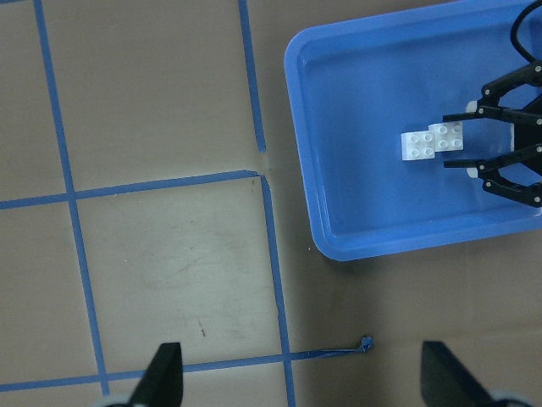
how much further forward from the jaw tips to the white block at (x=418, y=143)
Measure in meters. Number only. 0.303
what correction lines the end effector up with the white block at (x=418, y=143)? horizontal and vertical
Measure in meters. 0.155 right / 0.097 up
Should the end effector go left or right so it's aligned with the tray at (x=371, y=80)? right
